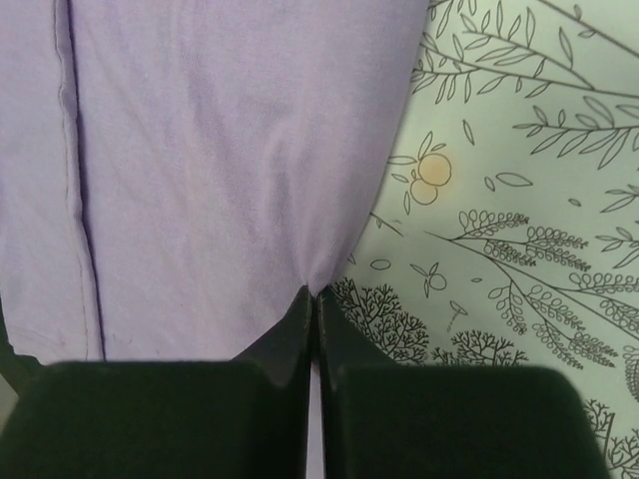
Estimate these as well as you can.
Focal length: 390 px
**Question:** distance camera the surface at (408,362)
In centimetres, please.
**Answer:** Approximately 14.4 cm.

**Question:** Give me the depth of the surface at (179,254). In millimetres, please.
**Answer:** 183 mm from the camera.

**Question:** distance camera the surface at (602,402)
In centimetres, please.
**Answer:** 11.6 cm from the camera.

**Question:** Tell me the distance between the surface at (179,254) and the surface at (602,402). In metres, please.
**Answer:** approx 0.170 m

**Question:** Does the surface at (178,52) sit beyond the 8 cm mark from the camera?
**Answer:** Yes.

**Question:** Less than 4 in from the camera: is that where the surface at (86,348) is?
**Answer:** No.

